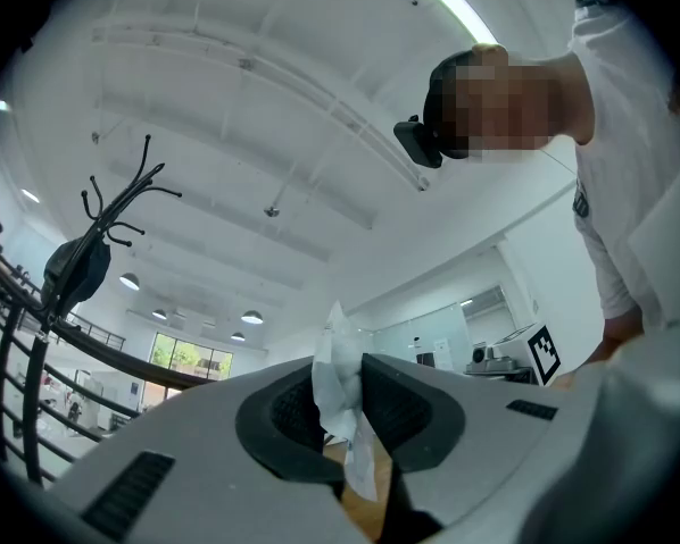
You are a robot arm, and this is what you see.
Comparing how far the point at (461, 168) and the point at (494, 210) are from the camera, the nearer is the point at (494, 210).
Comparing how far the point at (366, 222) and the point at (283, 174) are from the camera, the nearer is the point at (283, 174).
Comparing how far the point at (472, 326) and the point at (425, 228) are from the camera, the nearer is the point at (425, 228).
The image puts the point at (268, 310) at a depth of 6.62 meters.
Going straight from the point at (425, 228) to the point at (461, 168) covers 1.32 meters.
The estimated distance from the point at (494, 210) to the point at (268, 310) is 7.32 meters.
